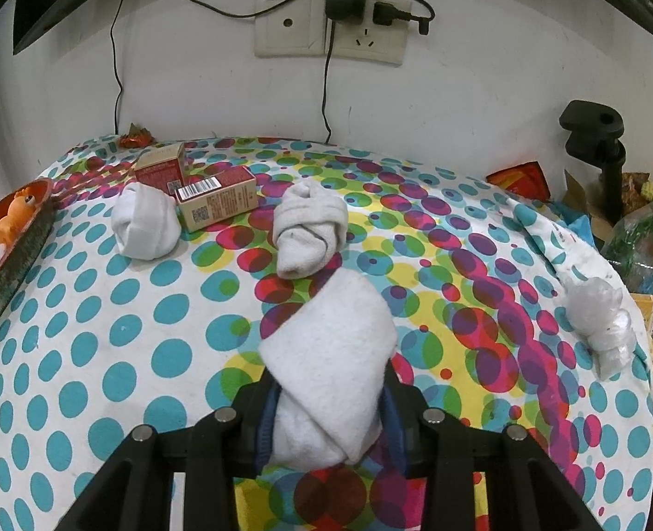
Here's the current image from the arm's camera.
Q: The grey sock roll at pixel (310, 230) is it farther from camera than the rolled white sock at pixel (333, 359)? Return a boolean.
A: True
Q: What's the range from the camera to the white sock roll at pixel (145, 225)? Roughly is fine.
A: Approximately 16 centimetres.
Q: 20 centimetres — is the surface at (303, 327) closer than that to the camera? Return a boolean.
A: True
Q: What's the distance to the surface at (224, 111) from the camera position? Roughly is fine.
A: Approximately 33 centimetres.
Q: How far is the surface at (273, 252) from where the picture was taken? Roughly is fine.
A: Approximately 19 centimetres.
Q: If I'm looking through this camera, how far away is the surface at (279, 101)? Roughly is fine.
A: Approximately 31 centimetres.
